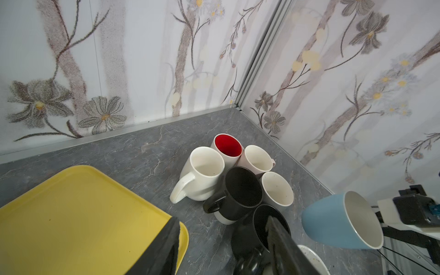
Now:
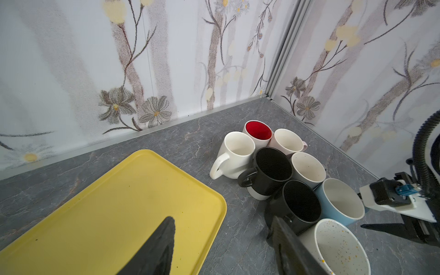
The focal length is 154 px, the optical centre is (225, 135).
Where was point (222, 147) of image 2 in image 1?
[187, 164]
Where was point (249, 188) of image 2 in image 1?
[216, 212]
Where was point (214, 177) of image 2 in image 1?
[175, 201]
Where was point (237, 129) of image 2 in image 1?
[205, 141]
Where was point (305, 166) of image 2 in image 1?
[273, 186]
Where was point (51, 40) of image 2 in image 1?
out of view
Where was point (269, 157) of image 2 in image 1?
[239, 180]
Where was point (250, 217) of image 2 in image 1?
[216, 247]
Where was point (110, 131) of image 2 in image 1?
[29, 137]
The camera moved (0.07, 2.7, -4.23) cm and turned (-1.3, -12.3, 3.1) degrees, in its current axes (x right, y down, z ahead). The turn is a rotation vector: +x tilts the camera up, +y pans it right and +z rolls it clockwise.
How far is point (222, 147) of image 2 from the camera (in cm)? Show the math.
In image 1: (187, 164)
Lens distortion: small
With the camera's turn undone = (187, 164) rotated by (1.3, 12.3, -3.1) degrees = (222, 161)
Parallax in y = 161 - 147 = 14 px
Pixels from centre = 161 - 135 = 26 px
Depth = (focal length × move down - pixels from centre × move ahead) / parallax = (154 × 2.7 - 26 × (-4.23)) / 14 = (415.8 - (-109.98)) / 14 = 525.78 / 14 = 37.6 cm
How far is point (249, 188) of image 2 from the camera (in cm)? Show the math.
In image 1: (216, 212)
Lens distortion: small, but non-square pixels can throw off triangulation
Depth ≈ 37.8 cm
